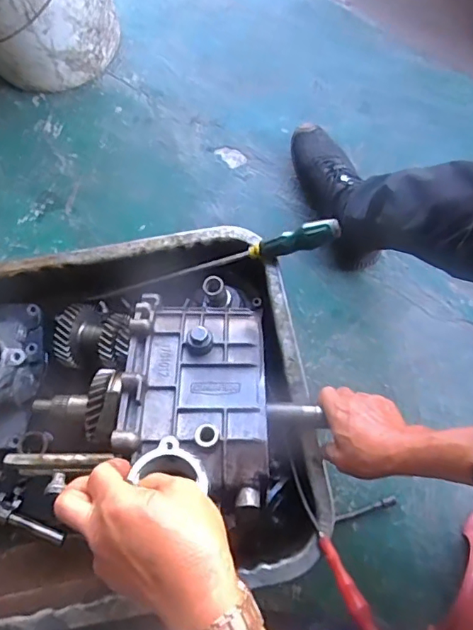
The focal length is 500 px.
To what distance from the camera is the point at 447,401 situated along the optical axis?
0.74 meters

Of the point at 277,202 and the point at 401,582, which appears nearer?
the point at 401,582

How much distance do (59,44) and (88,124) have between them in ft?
0.45

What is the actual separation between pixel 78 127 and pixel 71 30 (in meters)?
0.16

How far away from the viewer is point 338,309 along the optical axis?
0.77 meters

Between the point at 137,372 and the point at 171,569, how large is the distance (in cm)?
27.4

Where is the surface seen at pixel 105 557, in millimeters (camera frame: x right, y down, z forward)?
(-83, 152, 337)

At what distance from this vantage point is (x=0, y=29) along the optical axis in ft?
2.35

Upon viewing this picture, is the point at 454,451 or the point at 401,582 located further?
the point at 401,582

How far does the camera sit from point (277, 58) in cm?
89.3

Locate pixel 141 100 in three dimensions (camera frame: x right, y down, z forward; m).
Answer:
(-0.171, -0.392, 0.867)

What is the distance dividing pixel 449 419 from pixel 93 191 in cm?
65.8

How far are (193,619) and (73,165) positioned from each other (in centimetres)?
73.0

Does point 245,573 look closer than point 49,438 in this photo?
Yes

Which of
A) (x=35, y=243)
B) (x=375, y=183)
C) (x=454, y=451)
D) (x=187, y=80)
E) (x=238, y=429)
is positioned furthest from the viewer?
(x=187, y=80)

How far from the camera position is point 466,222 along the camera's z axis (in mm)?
478

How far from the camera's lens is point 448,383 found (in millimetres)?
739

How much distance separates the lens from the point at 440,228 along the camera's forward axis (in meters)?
0.51

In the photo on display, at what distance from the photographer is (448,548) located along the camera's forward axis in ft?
2.25

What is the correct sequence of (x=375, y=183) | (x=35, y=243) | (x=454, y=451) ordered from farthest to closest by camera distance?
(x=35, y=243) > (x=375, y=183) > (x=454, y=451)

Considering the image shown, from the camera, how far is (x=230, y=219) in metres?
0.81

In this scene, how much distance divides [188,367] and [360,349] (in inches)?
11.79

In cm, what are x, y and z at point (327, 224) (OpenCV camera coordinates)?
(12.0, -12.2, 64.2)
